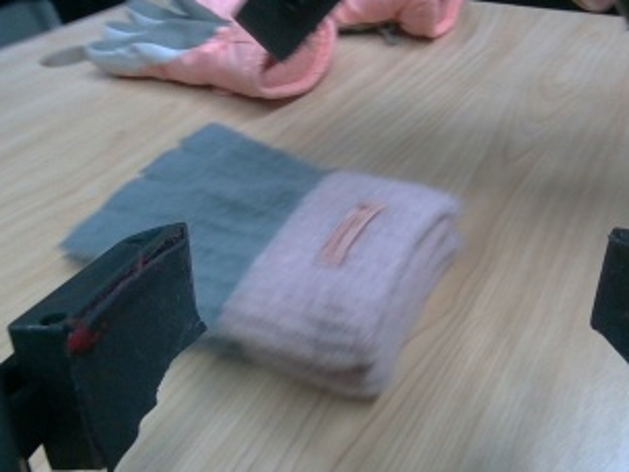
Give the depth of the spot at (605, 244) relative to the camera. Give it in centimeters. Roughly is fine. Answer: 17 cm
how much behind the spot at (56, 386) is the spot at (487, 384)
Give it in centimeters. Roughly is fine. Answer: 8 cm
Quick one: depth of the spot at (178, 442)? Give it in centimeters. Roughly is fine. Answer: 14 cm
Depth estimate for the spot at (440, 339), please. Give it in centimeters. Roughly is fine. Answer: 15 cm
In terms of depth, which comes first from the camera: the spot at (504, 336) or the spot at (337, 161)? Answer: The spot at (504, 336)
